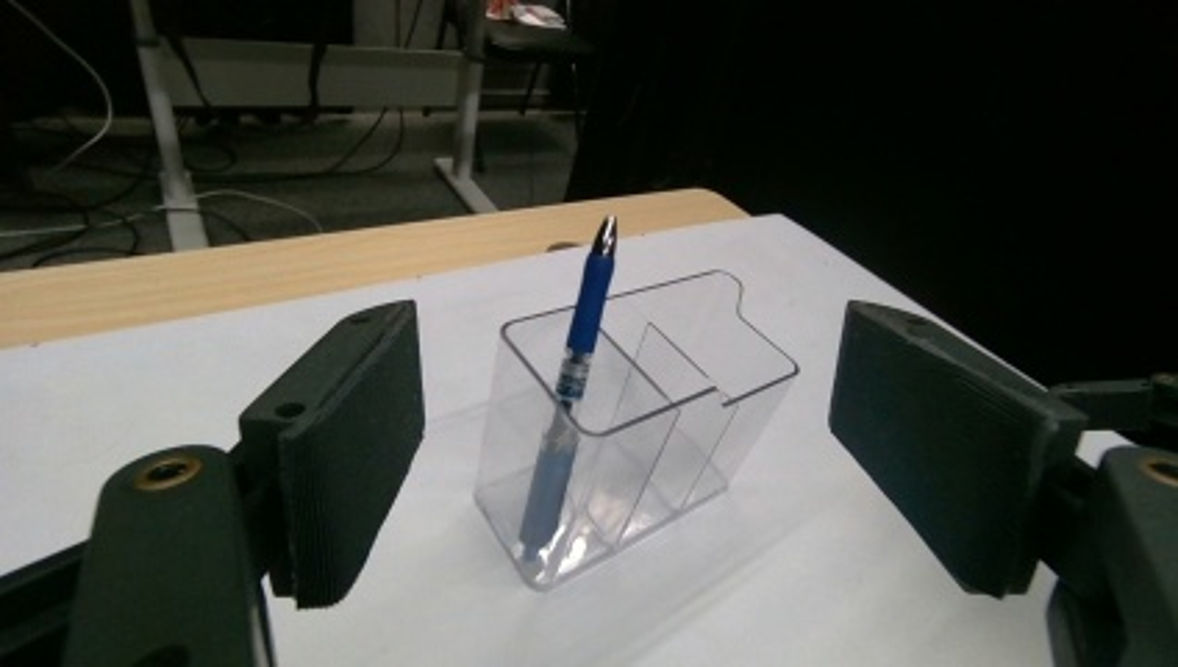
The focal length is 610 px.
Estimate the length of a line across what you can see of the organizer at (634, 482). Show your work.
Real size: about 14.9 cm
Edge pixels: (475, 489), (751, 328)
Size in the image = sqrt((751 - 475)^2 + (489 - 328)^2) = 320 px
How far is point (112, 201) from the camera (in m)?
1.431
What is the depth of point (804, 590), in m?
0.285
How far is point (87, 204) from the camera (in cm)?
140.3
